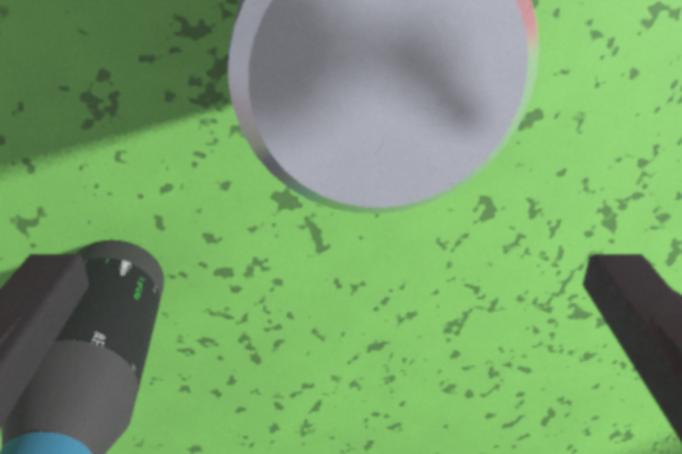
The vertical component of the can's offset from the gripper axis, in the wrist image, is 2.9 centimetres up.
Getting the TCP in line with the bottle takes 8.5 centimetres to the left and 8.9 centimetres down.
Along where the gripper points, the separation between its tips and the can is 3.3 centimetres.
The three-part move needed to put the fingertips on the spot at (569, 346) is 13.7 centimetres to the right, 17.6 centimetres down and 16.9 centimetres forward.
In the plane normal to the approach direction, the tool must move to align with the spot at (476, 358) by 8.2 centimetres to the right and 18.0 centimetres down.
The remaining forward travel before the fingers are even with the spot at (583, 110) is 16.7 centimetres.
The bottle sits 19.8 centimetres from the camera.
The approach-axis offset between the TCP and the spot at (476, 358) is 16.3 centimetres.
